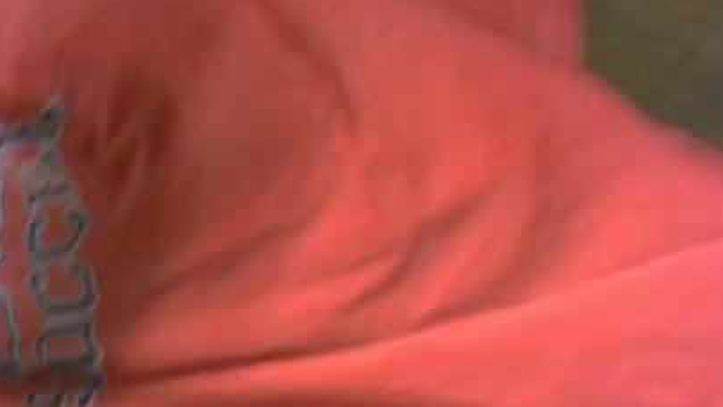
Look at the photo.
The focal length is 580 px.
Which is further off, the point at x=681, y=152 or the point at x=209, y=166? The point at x=209, y=166.
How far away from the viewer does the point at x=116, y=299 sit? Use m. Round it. 0.31 m.
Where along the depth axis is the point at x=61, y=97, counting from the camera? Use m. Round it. 0.34 m.
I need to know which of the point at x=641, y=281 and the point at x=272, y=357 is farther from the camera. The point at x=272, y=357.
